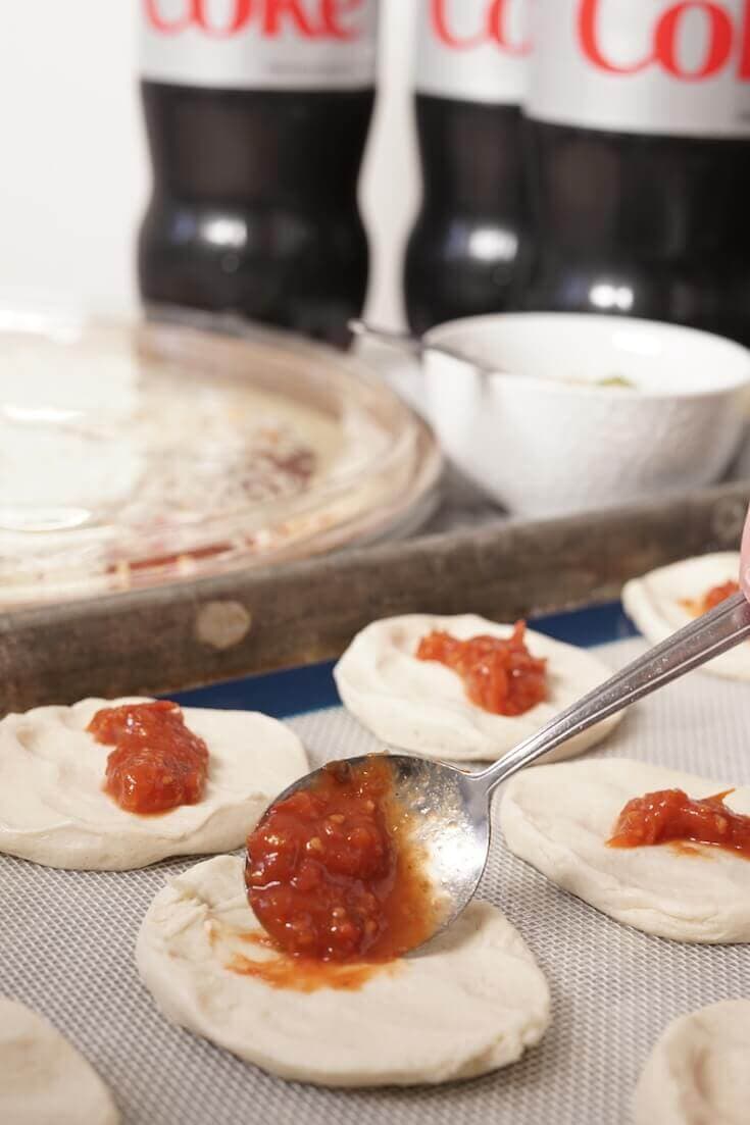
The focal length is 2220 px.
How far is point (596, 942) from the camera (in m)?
0.491
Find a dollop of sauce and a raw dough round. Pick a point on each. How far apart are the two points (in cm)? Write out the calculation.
Dollop of sauce: pixel (340, 871), depth ≈ 47.7 cm
Raw dough round: pixel (339, 1025), depth ≈ 45.3 cm
Gap across the image ≈ 2.8 cm
Depth gap = 47.7 − 45.3 = 2.4 cm
Distance = √(gap across the image² + depth gap²) = √(2.8² + 2.4²) = 3.7 cm
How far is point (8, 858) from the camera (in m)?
0.505
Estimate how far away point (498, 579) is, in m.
0.619
